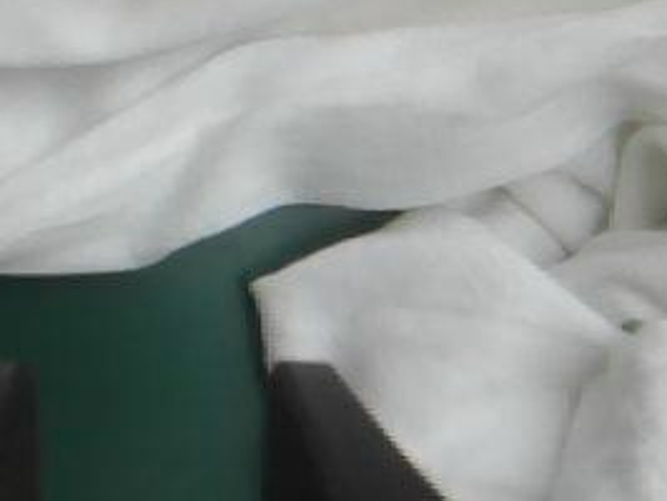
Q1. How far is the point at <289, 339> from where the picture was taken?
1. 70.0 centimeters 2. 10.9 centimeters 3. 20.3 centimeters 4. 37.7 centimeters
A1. 3

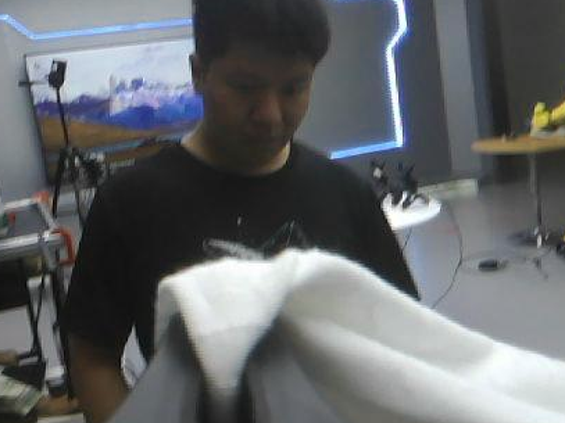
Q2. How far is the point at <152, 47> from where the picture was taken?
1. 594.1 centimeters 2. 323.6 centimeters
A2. 1

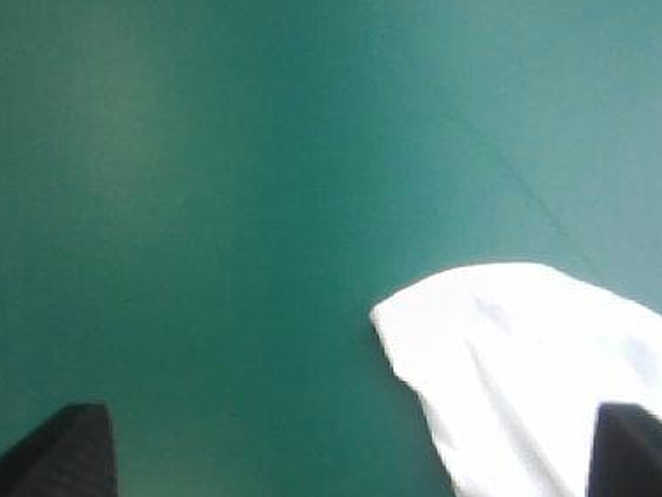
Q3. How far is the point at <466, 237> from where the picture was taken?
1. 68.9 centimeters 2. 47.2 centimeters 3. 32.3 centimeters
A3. 3

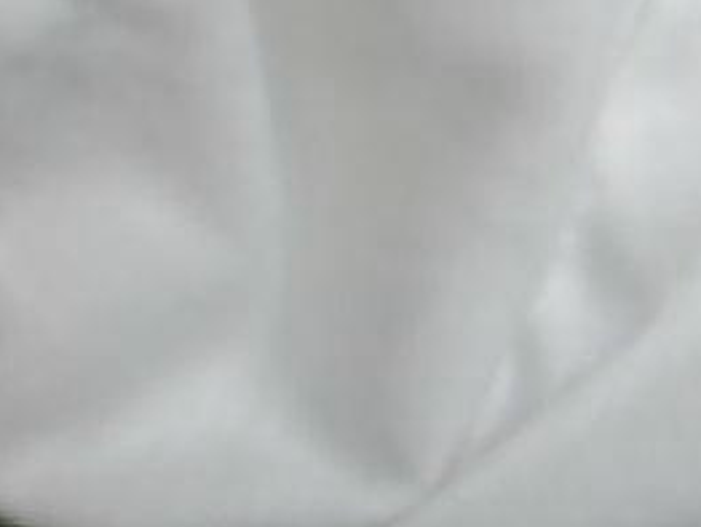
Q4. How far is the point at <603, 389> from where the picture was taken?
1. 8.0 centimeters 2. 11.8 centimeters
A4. 2

